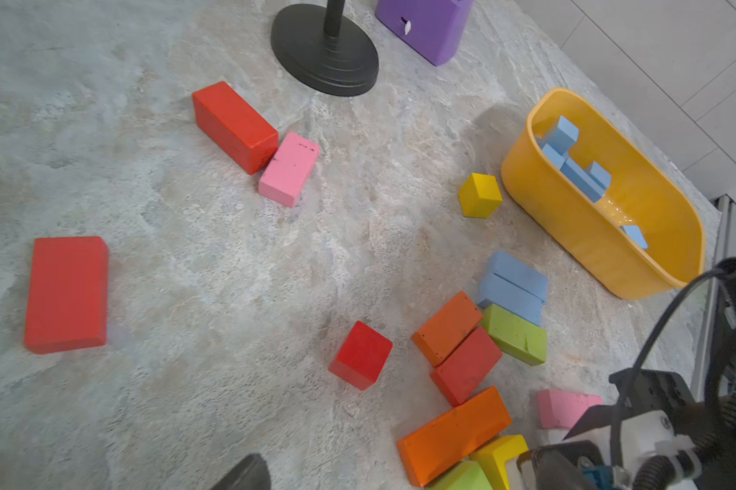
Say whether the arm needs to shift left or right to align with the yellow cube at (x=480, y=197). right
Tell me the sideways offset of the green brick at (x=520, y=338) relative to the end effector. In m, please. 0.095 m right, more or less.
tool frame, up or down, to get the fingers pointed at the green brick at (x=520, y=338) The gripper should go down.
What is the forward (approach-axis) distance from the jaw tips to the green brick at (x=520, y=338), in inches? Close to 6.5 in.
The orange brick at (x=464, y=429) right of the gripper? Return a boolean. True
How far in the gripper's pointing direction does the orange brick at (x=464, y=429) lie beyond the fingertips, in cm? I'd say 9.9 cm.
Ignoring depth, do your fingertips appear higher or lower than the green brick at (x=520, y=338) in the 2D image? In the 2D image, the fingertips appear lower than the green brick at (x=520, y=338).
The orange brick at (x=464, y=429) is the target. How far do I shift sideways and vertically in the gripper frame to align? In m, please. Move 0.040 m right and 0.108 m down.
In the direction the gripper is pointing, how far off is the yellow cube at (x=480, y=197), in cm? 24.6 cm in the pointing direction.
